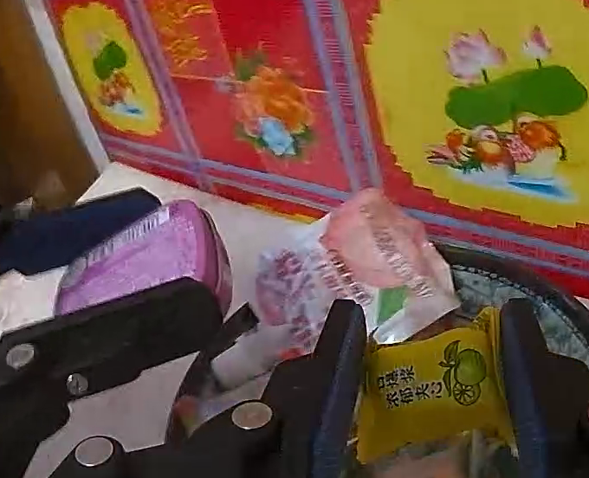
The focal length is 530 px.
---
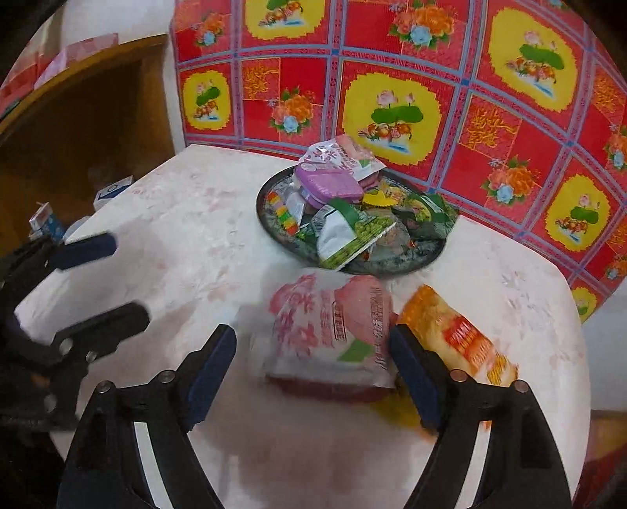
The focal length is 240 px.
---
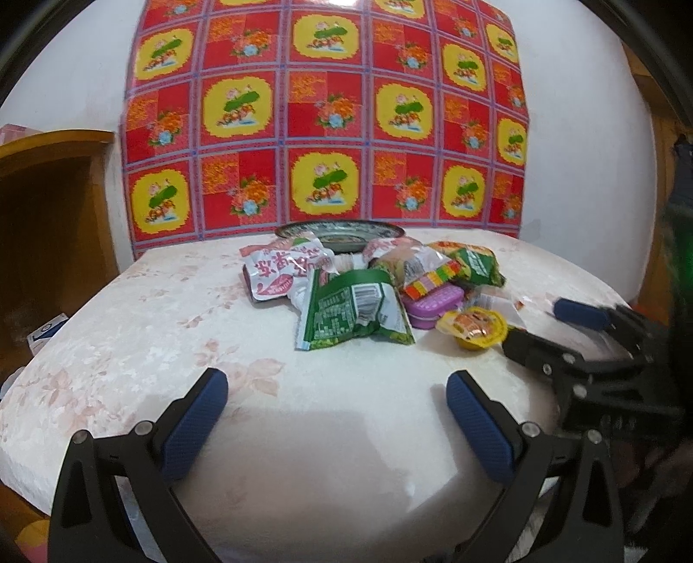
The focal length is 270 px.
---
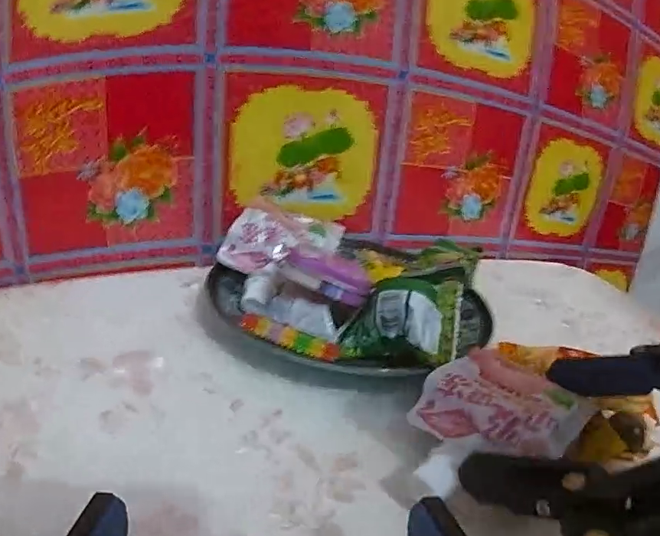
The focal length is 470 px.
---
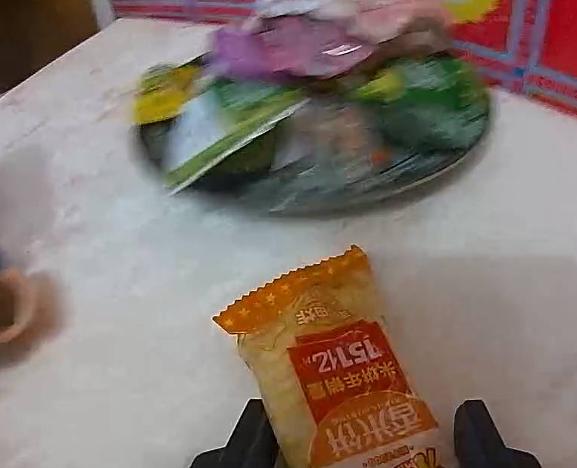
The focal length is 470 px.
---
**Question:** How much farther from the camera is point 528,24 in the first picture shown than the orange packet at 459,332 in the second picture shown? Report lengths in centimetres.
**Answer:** 3.2

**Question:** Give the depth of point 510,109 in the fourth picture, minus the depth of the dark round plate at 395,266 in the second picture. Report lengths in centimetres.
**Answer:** 23.5

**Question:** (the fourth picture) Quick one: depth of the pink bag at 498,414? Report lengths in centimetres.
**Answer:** 17.7

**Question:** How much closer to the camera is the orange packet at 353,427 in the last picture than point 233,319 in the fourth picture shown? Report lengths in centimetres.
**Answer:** 13.5

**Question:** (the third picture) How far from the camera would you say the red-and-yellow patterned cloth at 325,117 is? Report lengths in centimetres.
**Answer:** 37.5

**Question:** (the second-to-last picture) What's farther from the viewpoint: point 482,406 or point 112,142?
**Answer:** point 112,142

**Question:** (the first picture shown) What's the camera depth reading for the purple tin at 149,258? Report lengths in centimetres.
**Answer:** 14.4

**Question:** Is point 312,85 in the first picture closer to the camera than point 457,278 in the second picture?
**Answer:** Nope

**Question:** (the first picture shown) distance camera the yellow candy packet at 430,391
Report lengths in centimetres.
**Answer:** 11.2

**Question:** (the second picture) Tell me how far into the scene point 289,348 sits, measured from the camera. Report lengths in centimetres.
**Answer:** 10.6

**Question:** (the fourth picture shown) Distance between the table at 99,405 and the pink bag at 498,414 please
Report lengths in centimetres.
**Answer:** 17.6

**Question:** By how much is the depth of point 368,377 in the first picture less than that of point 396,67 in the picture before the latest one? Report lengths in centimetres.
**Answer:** 23.3

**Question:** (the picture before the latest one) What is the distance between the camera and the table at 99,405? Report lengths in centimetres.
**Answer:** 18.9

